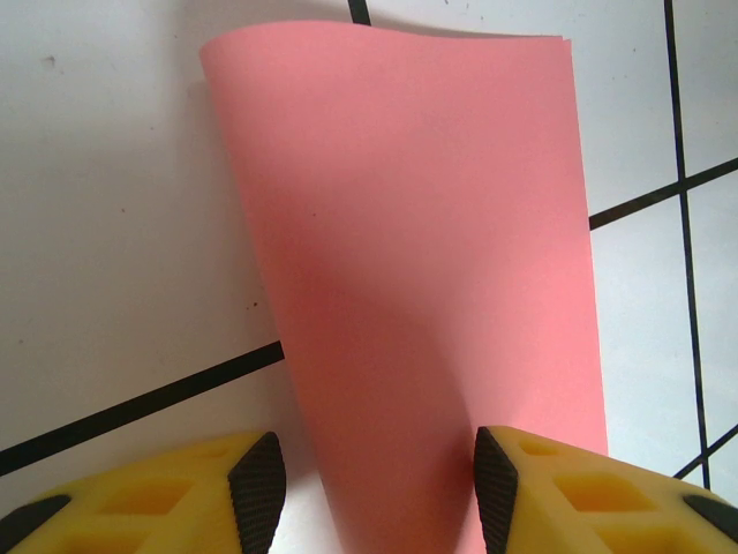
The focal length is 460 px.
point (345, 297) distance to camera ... 3.6 in
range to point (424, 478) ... 4.1 in
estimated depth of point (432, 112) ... 3.9 in
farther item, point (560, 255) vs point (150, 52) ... Point (560, 255)
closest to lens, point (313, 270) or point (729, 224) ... Point (313, 270)
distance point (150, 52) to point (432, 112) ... 2.2 in
